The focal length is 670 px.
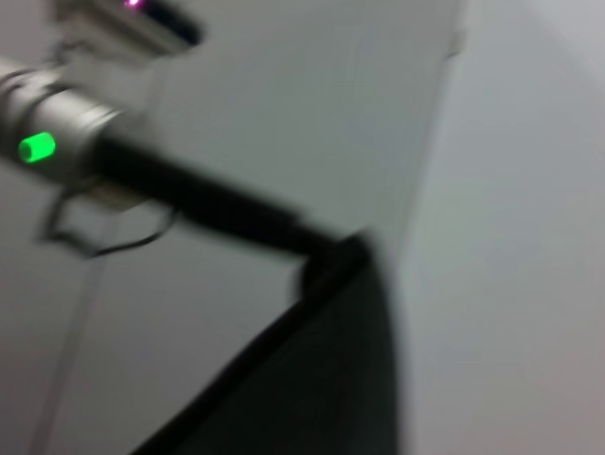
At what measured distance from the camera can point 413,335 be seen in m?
0.880

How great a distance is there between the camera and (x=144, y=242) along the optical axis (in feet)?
2.492

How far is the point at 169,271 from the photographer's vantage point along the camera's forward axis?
772mm

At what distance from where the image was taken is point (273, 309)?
827 mm

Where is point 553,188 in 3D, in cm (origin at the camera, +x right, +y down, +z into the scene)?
(28.0, -4.3, 74.8)

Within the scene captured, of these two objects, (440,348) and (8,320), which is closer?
(8,320)

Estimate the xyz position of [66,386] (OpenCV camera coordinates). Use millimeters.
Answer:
(-248, 168, 716)

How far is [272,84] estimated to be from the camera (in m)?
0.831

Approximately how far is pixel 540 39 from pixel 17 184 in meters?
0.646

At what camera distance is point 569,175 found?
28.89 inches

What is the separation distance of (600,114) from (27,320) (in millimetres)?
645

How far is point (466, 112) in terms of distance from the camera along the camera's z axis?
36.68 inches

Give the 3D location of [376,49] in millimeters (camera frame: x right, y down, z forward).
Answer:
(100, -242, 907)

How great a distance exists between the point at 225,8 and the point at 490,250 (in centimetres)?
43.0

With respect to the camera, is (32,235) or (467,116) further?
(467,116)

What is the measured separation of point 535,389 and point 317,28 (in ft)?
1.662

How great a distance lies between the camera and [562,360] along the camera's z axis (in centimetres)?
66.5

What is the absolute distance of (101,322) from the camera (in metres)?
0.736

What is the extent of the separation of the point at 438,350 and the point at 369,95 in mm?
345

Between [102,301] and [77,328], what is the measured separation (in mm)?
37
